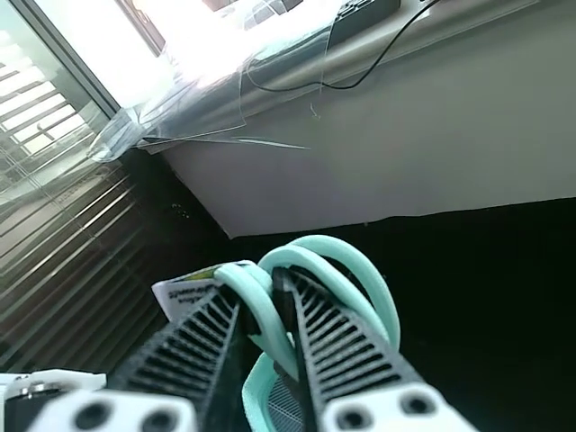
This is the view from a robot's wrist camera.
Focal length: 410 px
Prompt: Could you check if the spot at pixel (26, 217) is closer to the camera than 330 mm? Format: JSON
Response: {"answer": false}

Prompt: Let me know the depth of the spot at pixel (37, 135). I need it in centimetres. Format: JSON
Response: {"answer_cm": 52.3}

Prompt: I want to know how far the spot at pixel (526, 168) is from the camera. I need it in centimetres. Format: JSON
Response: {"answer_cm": 43.0}

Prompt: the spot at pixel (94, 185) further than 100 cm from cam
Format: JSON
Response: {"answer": false}

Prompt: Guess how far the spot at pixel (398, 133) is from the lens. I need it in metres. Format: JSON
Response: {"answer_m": 0.453}

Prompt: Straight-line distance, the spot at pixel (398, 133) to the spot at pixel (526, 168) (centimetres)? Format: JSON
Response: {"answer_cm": 13.6}

